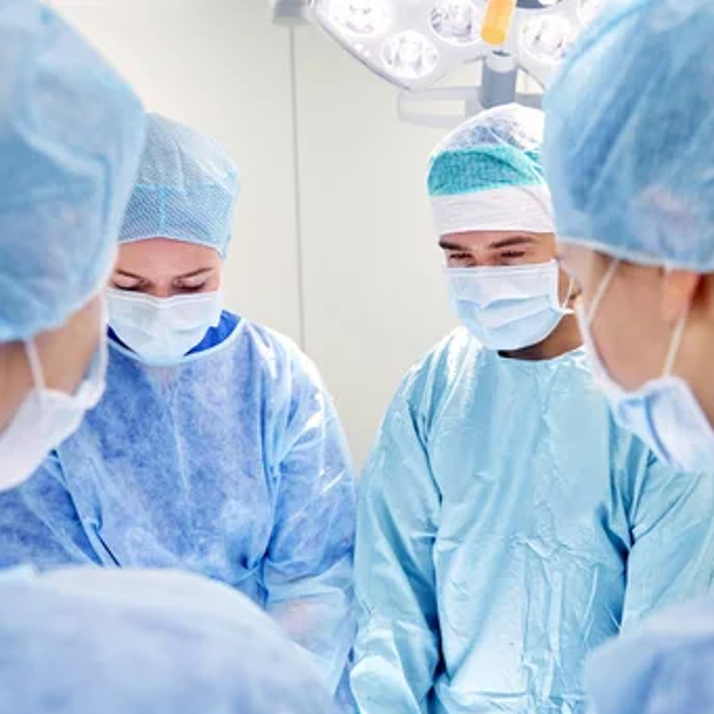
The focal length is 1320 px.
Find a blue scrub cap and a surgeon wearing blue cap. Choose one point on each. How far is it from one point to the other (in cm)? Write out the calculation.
Blue scrub cap: pixel (183, 189), depth ≈ 180.7 cm
Surgeon wearing blue cap: pixel (199, 428), depth ≈ 188.1 cm
Difference in the image plane ≈ 33.1 cm
Depth difference = 188.1 − 180.7 = 7.4 cm
Distance = √(difference in the image plane² + depth difference²) = √(33.1² + 7.4²) = 33.9 cm
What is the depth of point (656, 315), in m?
1.249
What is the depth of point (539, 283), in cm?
182.2
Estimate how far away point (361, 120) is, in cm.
259.4
